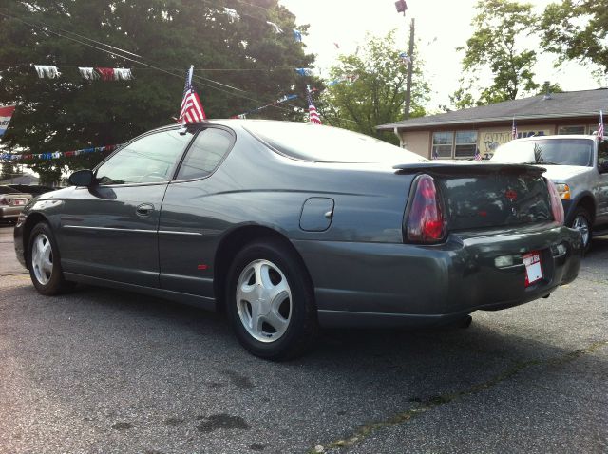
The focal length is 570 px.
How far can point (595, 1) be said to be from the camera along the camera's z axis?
94.4ft

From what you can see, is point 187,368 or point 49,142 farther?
point 49,142

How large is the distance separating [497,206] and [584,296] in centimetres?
255

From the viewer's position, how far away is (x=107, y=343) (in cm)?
360

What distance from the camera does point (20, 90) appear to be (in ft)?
77.5

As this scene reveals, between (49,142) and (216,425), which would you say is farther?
(49,142)

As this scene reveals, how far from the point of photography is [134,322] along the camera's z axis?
13.6 ft

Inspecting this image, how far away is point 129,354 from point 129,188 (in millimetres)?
1353

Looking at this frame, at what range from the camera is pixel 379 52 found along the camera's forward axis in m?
48.3

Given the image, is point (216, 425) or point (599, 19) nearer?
point (216, 425)

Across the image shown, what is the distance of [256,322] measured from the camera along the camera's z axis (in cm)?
331

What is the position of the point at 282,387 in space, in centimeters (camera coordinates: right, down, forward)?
(-11, 81, 287)

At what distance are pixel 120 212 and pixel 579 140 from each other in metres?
7.13

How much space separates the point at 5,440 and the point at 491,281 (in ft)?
7.45

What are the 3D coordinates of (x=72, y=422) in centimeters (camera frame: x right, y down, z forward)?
(-100, 84, 246)

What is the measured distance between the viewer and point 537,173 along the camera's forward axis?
3.52 meters

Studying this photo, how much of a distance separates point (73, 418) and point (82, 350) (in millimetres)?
1005

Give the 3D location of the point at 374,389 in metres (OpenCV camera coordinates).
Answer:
(0.35, 0.81, 2.85)

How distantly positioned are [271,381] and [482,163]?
1.60 m

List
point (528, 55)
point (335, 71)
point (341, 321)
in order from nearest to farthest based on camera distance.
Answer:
1. point (341, 321)
2. point (528, 55)
3. point (335, 71)

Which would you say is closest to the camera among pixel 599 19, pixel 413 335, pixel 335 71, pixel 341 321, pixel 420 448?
pixel 420 448

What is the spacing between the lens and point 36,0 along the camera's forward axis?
23.1 m

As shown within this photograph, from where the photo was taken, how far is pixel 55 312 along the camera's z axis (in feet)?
14.6
